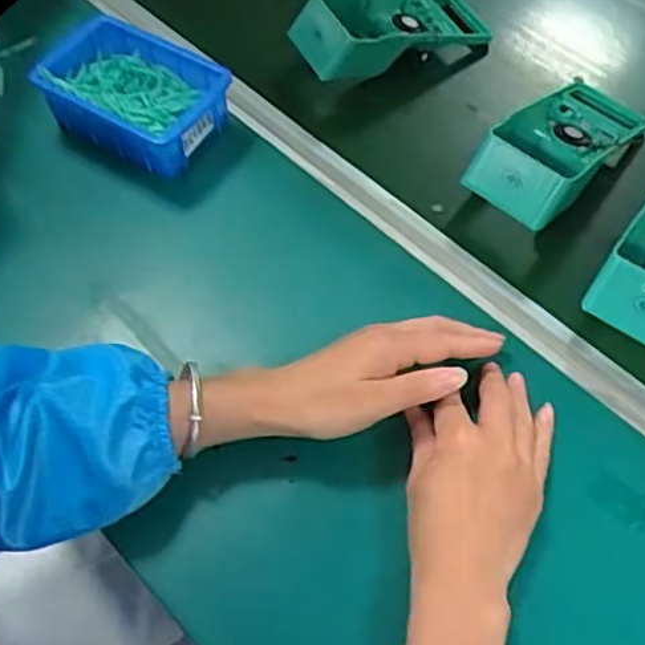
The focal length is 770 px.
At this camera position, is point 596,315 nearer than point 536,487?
No

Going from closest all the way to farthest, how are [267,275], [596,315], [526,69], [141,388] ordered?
[141,388] < [596,315] < [267,275] < [526,69]

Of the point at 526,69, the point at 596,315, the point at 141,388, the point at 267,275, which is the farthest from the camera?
the point at 526,69

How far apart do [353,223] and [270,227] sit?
68 mm

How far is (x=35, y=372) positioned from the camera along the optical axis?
0.497m

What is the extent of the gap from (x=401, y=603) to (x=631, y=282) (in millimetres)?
268

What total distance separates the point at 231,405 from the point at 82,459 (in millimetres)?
92

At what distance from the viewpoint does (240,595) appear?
470 mm

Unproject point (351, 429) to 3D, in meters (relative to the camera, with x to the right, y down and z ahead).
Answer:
(0.018, 0.066, 0.478)

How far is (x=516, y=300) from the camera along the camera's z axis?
577 mm

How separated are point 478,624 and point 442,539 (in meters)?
0.047

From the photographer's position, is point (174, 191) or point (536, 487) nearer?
point (536, 487)

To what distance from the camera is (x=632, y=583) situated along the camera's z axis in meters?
0.469

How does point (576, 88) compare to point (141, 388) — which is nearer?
point (141, 388)

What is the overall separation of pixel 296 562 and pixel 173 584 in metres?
0.076

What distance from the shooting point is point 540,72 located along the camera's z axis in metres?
0.701

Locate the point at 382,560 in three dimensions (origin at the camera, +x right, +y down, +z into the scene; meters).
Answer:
(0.038, 0.149, 0.483)

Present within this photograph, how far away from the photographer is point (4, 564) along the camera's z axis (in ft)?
1.848

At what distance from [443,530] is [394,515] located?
66 mm

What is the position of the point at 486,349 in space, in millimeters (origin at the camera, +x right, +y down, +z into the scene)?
(110, 18, 517)

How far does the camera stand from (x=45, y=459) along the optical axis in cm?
44.4

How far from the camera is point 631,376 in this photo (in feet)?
1.802

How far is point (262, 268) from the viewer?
0.619m
